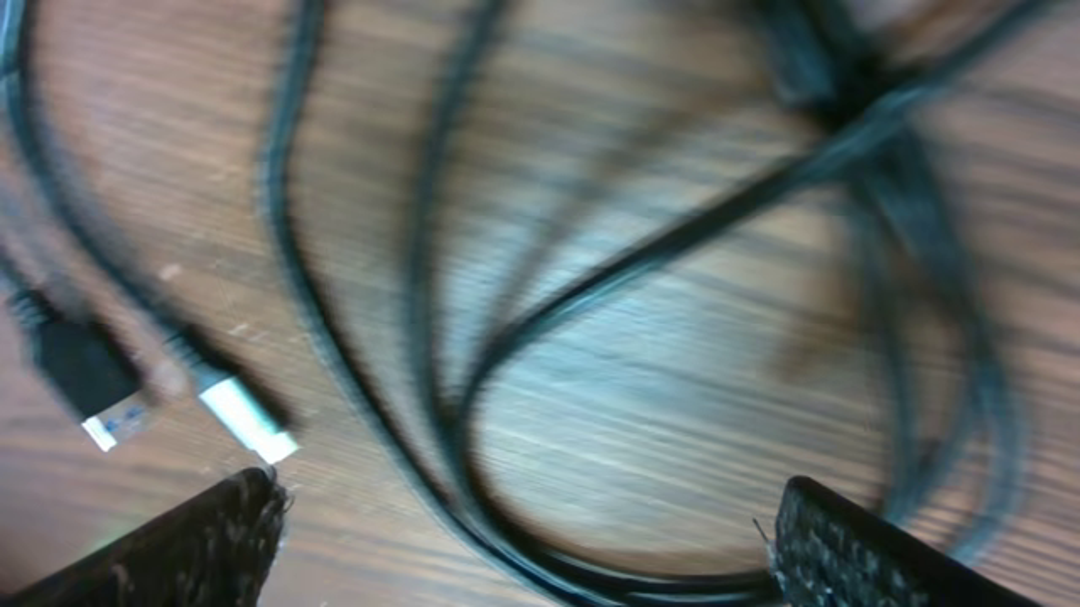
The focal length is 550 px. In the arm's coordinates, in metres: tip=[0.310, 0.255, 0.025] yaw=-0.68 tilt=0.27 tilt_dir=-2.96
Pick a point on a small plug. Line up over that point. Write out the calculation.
Small plug: pixel (80, 359)
Going straight down, the gripper lands at: (561, 374)
Gap right in the image ≈ -0.141 m
Gap up in the image ≈ -0.024 m (measured parallel to the ground, though from here the point appears above the landing spot)
Image right, in the arm's axes = (cos(yaw), sin(yaw)) = (cos(-0.68), sin(-0.68)) = (0.778, -0.629)
Image up, in the arm's axes = (-sin(yaw), cos(yaw)) = (0.629, 0.778)
Move = gap right · image right + gap up · image up = -0.141 · (0.778, -0.629) + (-0.024) · (0.629, 0.778) = (-0.125, 0.070) m
New position = tip + move = (0.310, 0.255) + (-0.125, 0.070) = (0.185, 0.325) m
Distance to move = √((-0.125)² + 0.070²) = 0.143 m
Already lined up (within 0.02 m)? 0.143 ≥ 0.02, so no
